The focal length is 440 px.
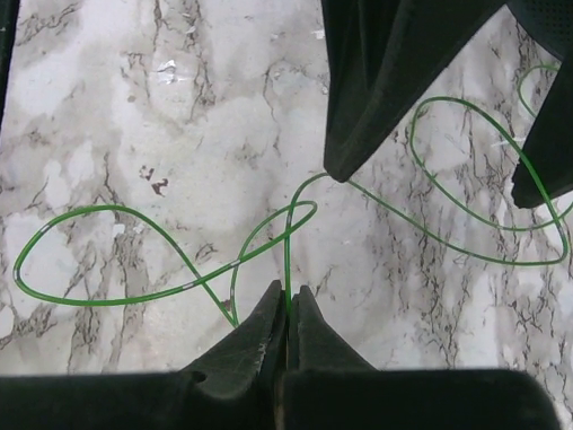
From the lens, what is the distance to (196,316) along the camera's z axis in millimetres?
254

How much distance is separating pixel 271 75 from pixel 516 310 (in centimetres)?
20.6

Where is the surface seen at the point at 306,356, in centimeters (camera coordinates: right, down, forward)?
(0.4, 2.7, 8.5)

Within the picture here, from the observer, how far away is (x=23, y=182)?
0.260 m

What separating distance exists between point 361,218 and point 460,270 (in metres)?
0.068

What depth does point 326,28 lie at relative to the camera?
122mm

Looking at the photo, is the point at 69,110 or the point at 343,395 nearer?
the point at 343,395

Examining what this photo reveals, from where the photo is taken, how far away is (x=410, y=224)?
0.262 m

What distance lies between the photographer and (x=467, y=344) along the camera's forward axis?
25.5 cm

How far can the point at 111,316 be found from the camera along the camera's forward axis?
254 mm

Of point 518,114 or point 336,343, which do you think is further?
point 518,114

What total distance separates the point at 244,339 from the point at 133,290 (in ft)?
0.584

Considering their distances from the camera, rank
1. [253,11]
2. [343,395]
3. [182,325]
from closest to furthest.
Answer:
[343,395] → [182,325] → [253,11]

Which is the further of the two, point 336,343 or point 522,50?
point 522,50

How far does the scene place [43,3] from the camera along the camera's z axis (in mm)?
272

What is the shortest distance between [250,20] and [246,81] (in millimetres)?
38

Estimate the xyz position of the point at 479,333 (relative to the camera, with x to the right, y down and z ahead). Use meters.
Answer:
(0.117, 0.071, 0.256)

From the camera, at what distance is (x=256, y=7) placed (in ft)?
0.900

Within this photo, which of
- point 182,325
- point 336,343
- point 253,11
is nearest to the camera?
point 336,343

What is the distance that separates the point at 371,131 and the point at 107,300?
20.1 centimetres

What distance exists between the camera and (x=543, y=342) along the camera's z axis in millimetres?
256

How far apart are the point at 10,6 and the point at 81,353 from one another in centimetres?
20.6

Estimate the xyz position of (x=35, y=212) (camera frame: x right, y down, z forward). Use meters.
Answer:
(-0.143, -0.001, 0.259)
